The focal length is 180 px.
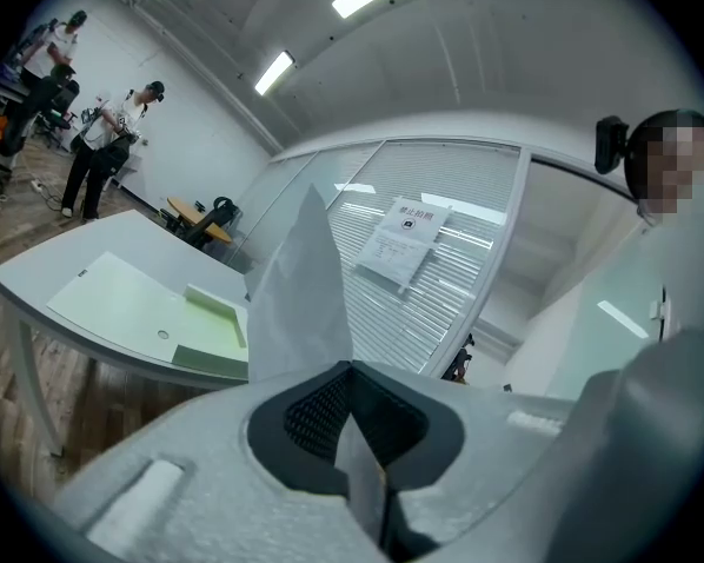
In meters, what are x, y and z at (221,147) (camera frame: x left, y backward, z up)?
(2.881, -2.813, 2.921)

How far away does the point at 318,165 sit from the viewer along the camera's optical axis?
6.101ft

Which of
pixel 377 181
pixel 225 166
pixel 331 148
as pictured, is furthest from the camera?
pixel 225 166

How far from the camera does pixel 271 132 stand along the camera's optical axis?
3029 millimetres

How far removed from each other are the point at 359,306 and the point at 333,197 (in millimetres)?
969

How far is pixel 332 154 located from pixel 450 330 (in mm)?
2143

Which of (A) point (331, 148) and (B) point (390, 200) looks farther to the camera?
(A) point (331, 148)

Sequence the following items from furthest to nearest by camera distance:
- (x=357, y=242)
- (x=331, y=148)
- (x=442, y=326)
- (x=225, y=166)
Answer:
1. (x=225, y=166)
2. (x=331, y=148)
3. (x=357, y=242)
4. (x=442, y=326)

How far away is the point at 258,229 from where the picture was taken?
1910 millimetres

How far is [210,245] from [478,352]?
5549 mm

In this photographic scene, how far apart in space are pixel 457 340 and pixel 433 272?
0.991 ft

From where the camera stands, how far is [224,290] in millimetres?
802

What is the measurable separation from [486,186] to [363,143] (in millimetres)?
1380

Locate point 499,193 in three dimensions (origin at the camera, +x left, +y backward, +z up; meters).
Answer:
(-0.750, -0.689, 0.440)

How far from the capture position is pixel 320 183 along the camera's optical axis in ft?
5.239

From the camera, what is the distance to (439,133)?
104.8 centimetres

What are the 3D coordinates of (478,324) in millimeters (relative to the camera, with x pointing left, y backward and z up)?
(-2404, -2936, -837)

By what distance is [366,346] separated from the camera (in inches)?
29.79

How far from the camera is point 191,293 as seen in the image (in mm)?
498

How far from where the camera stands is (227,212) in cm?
294.0

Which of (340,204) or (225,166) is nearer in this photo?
(340,204)

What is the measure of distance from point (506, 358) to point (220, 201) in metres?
4.695

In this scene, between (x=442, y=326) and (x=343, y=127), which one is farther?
(x=343, y=127)
